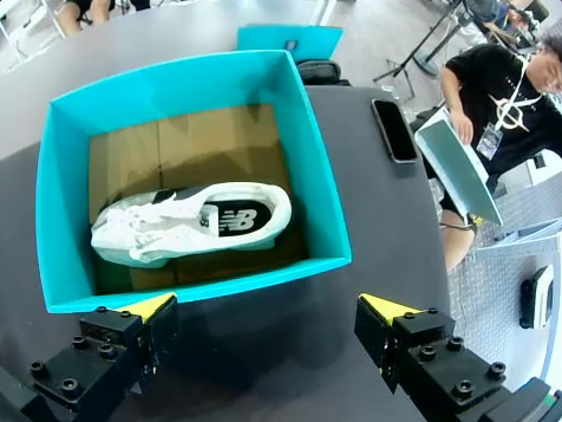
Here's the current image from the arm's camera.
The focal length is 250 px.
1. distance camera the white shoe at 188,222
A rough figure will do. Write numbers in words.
Two hundred seventy-three millimetres
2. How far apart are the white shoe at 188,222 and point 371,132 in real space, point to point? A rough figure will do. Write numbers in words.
Three hundred ninety-seven millimetres
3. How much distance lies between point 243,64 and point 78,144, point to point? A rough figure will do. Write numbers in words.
Three hundred nine millimetres
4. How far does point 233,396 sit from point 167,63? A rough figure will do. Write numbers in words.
Five hundred twenty-two millimetres
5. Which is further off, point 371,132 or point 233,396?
Point 371,132
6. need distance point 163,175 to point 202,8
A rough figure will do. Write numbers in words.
Six hundred four millimetres
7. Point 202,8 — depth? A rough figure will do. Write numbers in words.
Five hundred fifty-seven millimetres
